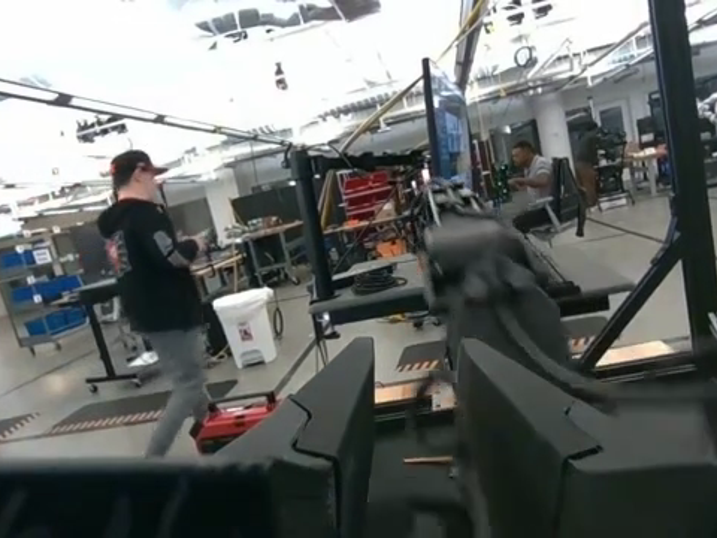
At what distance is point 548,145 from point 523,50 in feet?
3.52

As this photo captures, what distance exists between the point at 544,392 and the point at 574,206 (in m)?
5.54

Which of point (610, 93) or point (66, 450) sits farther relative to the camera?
point (610, 93)

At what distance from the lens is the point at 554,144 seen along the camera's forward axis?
5.44 m

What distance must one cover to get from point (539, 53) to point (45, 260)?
583.5 cm

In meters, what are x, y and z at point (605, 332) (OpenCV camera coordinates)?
(0.386, 0.099, 0.739)

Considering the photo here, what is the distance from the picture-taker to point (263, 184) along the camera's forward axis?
5.70m

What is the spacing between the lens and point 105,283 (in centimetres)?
411.6

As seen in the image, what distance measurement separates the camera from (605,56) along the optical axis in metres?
5.20

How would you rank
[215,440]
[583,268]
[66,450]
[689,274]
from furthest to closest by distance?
[66,450] > [215,440] > [583,268] > [689,274]

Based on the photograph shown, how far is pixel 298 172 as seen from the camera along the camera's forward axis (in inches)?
49.14

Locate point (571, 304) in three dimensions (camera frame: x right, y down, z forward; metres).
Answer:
(0.487, 0.080, 1.088)

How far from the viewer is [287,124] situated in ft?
17.66

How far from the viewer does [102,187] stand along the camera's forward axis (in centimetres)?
539.0

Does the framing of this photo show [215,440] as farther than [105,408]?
No

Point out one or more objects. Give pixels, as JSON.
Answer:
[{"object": "person", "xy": [160, 313]}]

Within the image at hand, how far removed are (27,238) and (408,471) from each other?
5.86 m

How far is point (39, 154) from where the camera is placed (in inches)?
203.54
